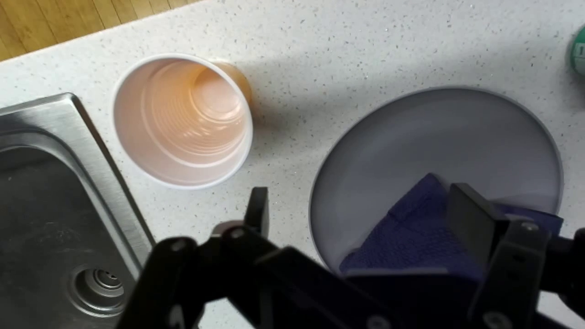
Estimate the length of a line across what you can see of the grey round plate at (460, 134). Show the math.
Actual span ≈ 24.6 cm
Edge pixels: (310, 200), (550, 135)
Span in the image = √((550 − 310)² + (200 − 135)²) = 249 px
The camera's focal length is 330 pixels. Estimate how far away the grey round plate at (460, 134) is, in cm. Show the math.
Depth = focal length × actual span / span in the image = 330 × 24.6 / 249 = 32.6 cm
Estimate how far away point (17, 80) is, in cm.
32.2
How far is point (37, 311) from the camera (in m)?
0.598
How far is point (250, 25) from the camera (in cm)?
30.3
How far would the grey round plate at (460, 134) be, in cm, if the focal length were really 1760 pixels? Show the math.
Depth = focal length × actual span / span in the image = 1760 × 24.6 / 249 = 173.9 cm
